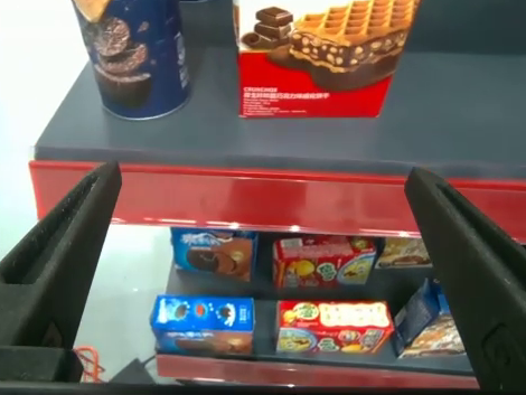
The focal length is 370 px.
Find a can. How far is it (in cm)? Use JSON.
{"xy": [130, 20], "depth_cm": 20.2}
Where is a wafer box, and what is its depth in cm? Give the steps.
Position in the image: (319, 40)
Edges: (240, 54), (401, 54)
Span in the image = 401 - 240 = 161 px
Real span ≈ 9.4 cm
Distance = focal length × real span / span in the image = 370 × 9.4 / 161 = 21.6 cm
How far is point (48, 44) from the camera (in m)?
2.223
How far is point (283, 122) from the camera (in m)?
0.247
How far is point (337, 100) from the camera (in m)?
0.239
